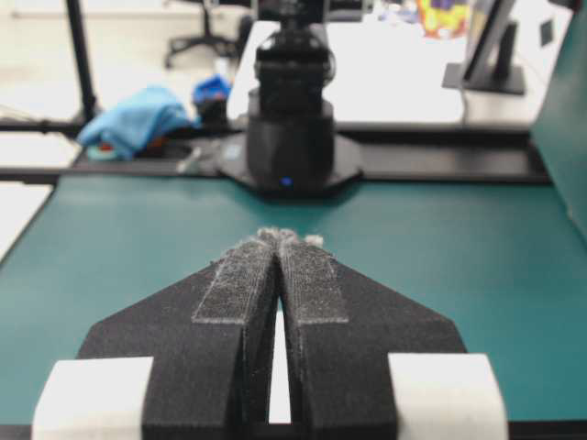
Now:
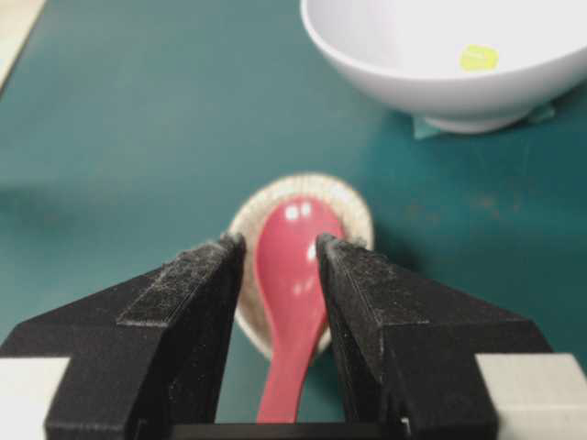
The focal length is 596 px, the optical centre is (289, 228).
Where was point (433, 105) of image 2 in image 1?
out of view
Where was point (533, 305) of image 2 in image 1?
out of view
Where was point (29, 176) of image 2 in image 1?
out of view
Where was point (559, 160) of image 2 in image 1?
out of view
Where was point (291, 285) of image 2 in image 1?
out of view
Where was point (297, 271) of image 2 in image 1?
out of view
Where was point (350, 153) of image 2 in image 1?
out of view
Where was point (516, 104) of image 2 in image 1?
out of view
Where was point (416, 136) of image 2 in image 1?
out of view
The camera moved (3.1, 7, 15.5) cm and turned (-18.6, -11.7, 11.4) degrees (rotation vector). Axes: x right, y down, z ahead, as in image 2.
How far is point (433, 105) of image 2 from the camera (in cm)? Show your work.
Match in image 1: out of view, so can't triangulate
Estimated depth ≈ 23.5 cm
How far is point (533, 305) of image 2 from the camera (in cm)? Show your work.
Match in image 1: out of view, so can't triangulate
Estimated depth ≈ 22.5 cm
